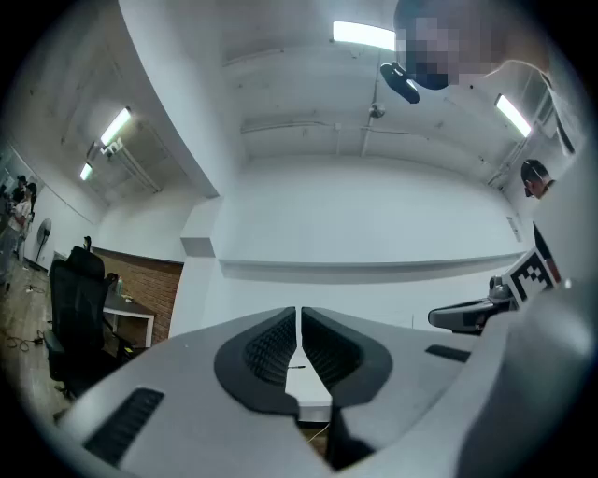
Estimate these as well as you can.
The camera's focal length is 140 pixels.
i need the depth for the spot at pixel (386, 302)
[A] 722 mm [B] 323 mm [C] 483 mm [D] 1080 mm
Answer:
D
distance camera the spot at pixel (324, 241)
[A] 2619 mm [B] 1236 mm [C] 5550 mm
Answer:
B
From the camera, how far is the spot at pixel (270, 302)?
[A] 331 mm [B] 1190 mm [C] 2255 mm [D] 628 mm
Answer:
B
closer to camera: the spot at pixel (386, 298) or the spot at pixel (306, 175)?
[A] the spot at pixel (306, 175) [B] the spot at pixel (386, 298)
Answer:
B
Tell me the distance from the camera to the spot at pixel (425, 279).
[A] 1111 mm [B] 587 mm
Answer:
A
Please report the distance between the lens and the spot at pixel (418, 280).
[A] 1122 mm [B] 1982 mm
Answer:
A
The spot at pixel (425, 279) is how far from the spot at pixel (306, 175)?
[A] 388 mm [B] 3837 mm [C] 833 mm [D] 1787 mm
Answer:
D
